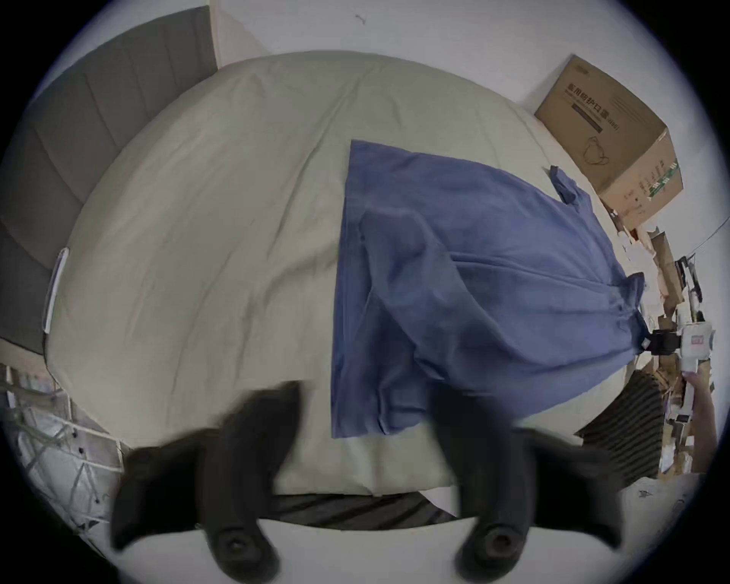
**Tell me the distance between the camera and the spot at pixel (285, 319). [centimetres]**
15.3

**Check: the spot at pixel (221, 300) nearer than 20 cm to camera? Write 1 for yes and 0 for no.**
1

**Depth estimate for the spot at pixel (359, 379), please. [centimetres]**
14.5

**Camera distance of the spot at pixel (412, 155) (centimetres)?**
23.2

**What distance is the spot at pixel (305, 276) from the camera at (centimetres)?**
16.5

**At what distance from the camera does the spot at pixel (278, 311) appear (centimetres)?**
15.4

